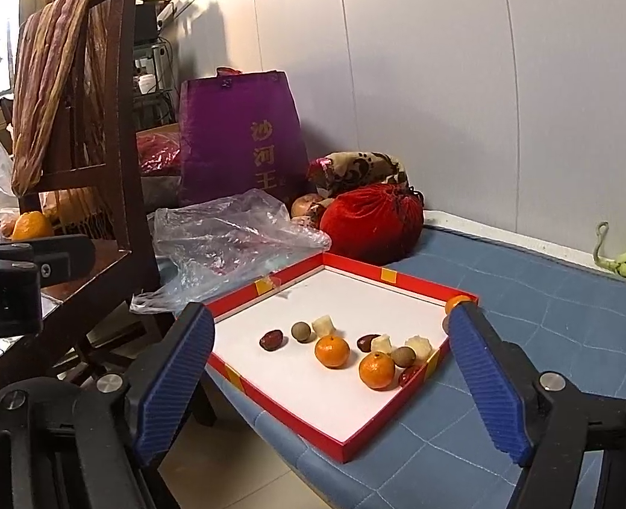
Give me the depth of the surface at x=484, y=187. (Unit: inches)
24.0in
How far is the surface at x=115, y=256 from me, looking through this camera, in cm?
51.8cm
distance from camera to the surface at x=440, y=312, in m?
0.441m
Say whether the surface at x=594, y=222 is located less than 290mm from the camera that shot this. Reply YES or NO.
NO
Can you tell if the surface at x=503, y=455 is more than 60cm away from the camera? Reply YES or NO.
NO
